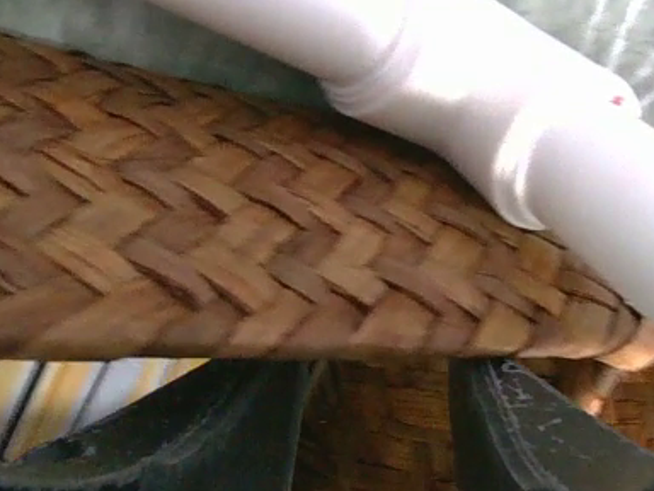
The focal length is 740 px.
[request] Is it more than 7.6 cm from the camera to pixel (280,439)? Write 1 for yes and 0 for no.
[reply] 1
[request] Of the two, pixel (208,352) and pixel (212,164), which is closest to the camera? Answer in a sentence.
[reply] That would be pixel (208,352).
[request] Pixel (435,268) — depth? Tell me briefly.
[reply] Around 12.1 cm.
[request] which one closer to camera, pixel (149,147) or pixel (615,483)? Tell me briefly.
[reply] Pixel (615,483).
[request] how far away is pixel (280,439) from pixel (17,200)
Answer in a sentence.
[reply] My estimate is 5.8 cm.
[request] Find the distance between pixel (17,200) and the camera. Tell me briefly.
[reply] Approximately 9.8 cm.
[request] What is the Euclidean distance between pixel (208,352) and pixel (149,147)? Tell me briefly.
[reply] About 4.1 cm, straight-line.
[request] Please compute the straight-line distance between pixel (212,164) and pixel (435,268). Answer in a sentence.
[reply] It comes to 4.0 cm.
